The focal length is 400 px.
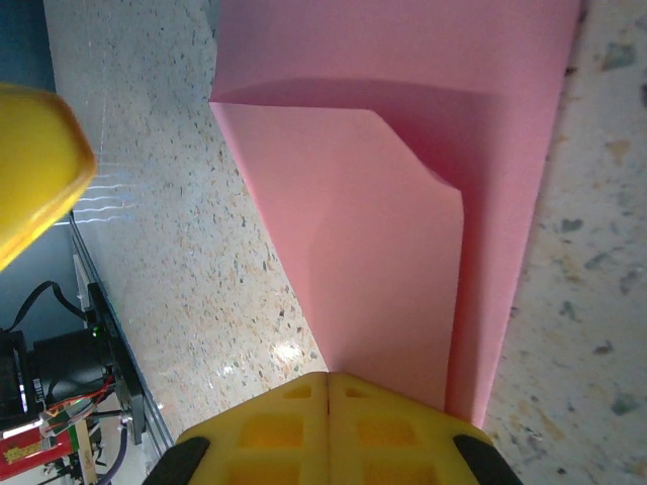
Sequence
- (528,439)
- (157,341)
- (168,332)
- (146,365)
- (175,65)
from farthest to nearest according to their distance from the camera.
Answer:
1. (146,365)
2. (157,341)
3. (168,332)
4. (175,65)
5. (528,439)

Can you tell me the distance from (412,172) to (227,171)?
0.078m

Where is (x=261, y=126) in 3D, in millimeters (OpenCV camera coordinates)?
(-17, -32, 107)

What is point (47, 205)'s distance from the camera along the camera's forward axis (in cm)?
6.6

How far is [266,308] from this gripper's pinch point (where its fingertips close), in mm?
40

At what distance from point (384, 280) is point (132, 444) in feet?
1.459

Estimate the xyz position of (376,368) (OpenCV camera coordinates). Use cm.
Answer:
(1.1, 2.6, 8.4)

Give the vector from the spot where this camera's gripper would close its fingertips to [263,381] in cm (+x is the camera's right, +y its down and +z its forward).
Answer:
(-2.3, 1.2, 4.3)

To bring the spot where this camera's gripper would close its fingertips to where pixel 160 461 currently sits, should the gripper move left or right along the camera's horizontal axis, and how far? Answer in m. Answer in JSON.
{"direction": "left", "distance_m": 0.025}

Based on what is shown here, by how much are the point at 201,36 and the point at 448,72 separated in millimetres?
100

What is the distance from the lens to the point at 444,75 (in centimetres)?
6.1

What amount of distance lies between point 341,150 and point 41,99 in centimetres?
5.4

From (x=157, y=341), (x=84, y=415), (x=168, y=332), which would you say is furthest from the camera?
(x=84, y=415)

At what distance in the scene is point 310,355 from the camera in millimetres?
108

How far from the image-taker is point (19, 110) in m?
0.062

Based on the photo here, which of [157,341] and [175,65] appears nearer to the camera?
[175,65]

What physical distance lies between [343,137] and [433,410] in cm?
5.5

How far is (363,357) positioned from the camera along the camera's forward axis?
8.7cm

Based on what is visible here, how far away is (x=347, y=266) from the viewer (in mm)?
87

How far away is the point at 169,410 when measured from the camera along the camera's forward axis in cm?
26.5

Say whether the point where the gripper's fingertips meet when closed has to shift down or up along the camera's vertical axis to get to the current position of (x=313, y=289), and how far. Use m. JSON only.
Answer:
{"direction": "up", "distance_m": 0.024}

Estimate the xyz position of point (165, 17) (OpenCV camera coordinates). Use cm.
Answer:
(-6.2, -8.9, 15.2)

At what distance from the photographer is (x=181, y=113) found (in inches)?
6.11

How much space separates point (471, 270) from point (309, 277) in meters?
0.046

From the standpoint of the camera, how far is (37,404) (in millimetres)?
341

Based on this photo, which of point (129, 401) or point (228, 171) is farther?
point (129, 401)
